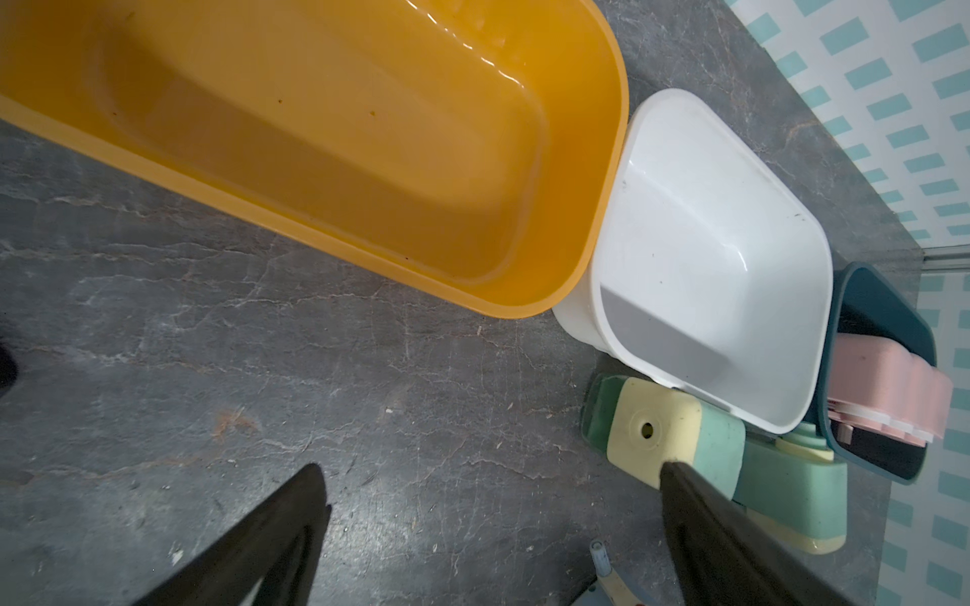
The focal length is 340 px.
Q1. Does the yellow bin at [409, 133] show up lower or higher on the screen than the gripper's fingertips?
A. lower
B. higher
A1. B.

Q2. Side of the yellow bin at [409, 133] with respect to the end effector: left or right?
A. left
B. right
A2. A.

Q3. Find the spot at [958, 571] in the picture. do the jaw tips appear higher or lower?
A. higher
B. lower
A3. A.

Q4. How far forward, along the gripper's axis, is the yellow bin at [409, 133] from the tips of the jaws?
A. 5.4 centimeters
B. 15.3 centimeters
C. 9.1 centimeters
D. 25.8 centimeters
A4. B.

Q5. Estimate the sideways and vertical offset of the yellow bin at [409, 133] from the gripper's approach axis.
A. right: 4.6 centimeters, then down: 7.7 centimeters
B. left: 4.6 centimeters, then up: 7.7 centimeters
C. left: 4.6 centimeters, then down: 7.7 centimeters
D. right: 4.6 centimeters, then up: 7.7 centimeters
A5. B.

